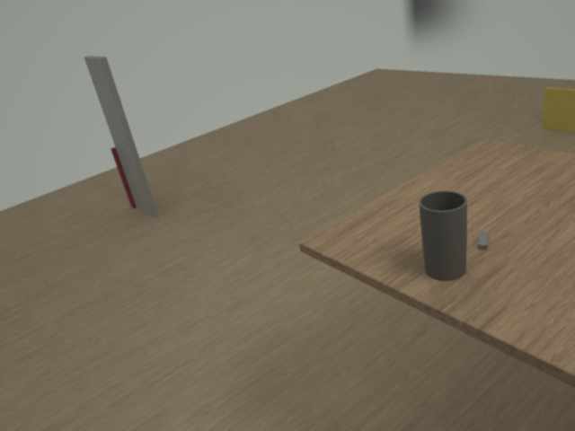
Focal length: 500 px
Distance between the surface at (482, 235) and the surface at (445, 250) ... 20.9 cm
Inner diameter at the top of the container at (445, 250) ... 9.2 cm
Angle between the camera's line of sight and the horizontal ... 27 deg
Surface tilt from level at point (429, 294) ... 0 deg
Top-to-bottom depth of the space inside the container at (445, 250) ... 17.5 cm
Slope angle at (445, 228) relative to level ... 89 deg
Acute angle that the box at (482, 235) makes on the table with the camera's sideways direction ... 66 deg
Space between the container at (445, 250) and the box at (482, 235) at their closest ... 6.8 cm
